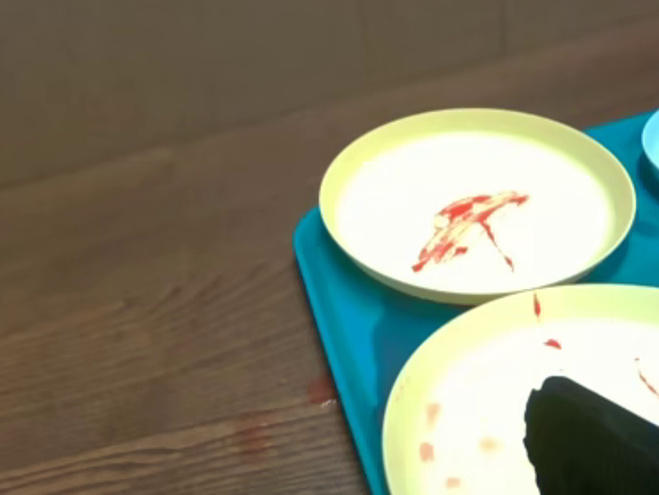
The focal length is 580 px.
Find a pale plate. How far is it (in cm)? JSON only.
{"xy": [436, 158], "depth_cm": 42.0}
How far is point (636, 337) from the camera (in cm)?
26.6
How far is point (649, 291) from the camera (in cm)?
27.0
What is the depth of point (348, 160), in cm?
41.2
